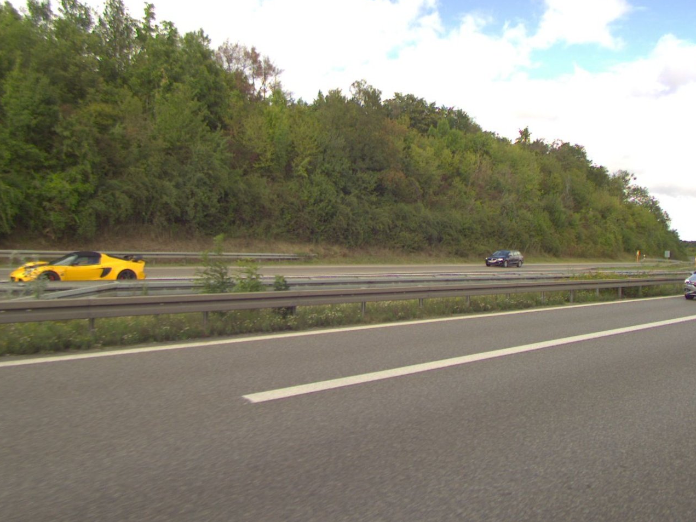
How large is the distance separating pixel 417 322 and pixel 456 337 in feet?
6.35

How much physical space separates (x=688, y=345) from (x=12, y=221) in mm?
28917

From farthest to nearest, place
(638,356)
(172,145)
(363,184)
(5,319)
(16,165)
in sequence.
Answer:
(363,184), (172,145), (16,165), (638,356), (5,319)

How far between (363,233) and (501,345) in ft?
125

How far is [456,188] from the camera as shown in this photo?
71.7 m

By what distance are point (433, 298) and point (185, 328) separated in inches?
329

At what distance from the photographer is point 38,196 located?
28.1 metres

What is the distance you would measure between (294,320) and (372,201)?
40.9 m

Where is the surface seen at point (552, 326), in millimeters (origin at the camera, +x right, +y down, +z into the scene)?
(4398, 1341, 11780)

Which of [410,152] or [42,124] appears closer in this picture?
[42,124]

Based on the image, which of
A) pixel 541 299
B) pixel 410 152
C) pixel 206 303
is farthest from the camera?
pixel 410 152

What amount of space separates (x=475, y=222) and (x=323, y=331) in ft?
171

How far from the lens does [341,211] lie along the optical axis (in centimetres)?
4426

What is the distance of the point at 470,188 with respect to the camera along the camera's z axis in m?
70.8

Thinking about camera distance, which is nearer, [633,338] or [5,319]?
[5,319]

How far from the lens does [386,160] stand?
5189 centimetres

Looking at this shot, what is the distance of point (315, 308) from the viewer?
12.3 metres

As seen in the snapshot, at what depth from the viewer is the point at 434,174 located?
2411 inches

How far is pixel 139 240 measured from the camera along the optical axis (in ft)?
105

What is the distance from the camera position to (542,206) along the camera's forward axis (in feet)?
256

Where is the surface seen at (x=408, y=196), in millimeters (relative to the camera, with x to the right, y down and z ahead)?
(6232, -6409, 56392)

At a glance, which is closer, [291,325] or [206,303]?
[206,303]

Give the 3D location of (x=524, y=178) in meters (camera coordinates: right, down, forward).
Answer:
(25.46, -11.50, 79.05)
